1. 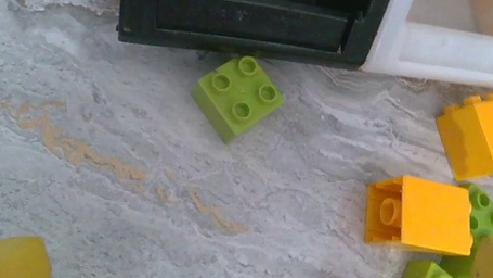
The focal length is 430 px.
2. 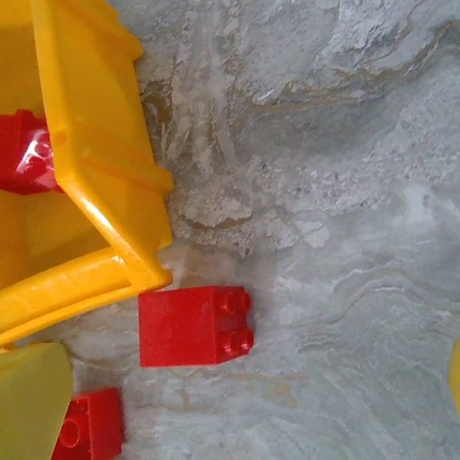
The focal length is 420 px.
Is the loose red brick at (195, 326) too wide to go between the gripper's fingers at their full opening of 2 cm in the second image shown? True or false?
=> true
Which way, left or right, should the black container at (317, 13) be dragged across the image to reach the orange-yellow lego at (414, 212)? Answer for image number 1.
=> right
